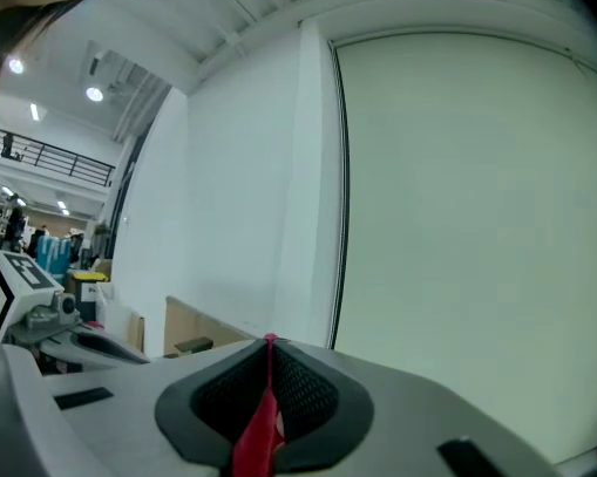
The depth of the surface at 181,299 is 64.4 cm.
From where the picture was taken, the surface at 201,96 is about 114.8 cm away.
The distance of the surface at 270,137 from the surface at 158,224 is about 87.1 cm.
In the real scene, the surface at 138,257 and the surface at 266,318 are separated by 120.5 cm, point to point.
